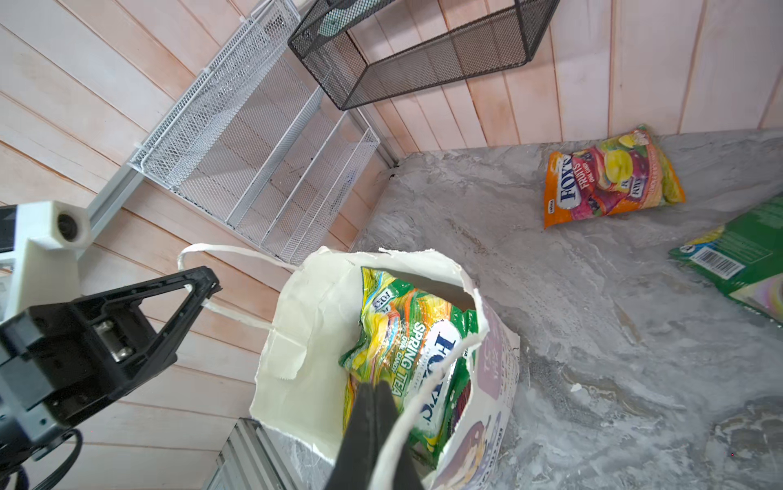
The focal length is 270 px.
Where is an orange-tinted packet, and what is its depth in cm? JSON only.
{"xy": [616, 177], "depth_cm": 38.2}
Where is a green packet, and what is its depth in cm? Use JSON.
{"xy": [411, 325], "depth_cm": 23.1}
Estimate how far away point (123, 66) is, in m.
0.421
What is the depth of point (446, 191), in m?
0.605
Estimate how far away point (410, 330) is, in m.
0.230
